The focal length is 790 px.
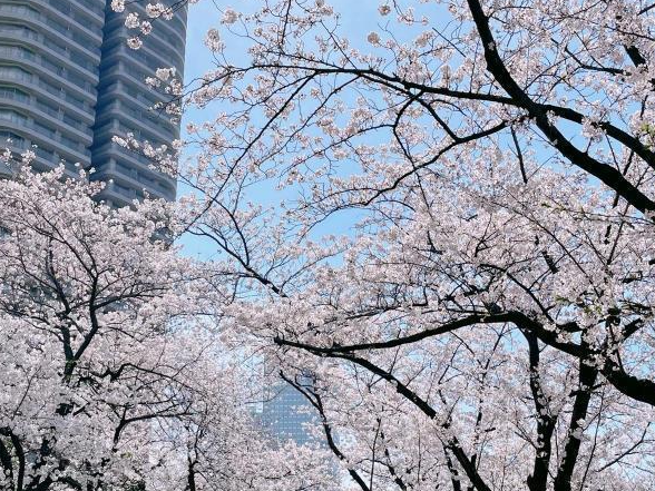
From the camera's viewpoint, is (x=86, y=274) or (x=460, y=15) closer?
(x=460, y=15)

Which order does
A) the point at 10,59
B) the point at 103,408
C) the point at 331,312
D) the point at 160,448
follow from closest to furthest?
the point at 331,312, the point at 103,408, the point at 160,448, the point at 10,59

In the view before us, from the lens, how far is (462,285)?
429 inches

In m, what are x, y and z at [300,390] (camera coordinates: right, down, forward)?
(-0.68, 3.56, 19.16)

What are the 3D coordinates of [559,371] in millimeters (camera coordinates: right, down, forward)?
(4156, 2282, 14452)

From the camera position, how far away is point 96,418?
13727 mm

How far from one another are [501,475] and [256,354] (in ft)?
21.6

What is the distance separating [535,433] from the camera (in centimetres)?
1272

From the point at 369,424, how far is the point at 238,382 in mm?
3961

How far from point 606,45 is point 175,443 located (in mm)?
15752

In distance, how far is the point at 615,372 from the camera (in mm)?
7155

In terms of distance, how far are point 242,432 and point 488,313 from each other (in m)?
12.8

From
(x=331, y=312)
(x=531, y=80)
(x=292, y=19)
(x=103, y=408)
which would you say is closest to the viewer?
(x=292, y=19)

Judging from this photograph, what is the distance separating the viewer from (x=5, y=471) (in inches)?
515

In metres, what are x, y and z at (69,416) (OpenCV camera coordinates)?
(-4.35, 2.89, 12.85)

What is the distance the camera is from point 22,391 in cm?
1270

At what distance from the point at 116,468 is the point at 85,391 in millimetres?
3427

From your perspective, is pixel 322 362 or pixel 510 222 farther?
pixel 322 362

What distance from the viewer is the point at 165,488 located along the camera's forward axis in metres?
24.6

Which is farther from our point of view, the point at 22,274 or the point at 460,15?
the point at 22,274

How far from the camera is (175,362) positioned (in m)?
17.4

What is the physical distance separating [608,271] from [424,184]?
3.47 m

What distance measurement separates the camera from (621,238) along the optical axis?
9823 mm
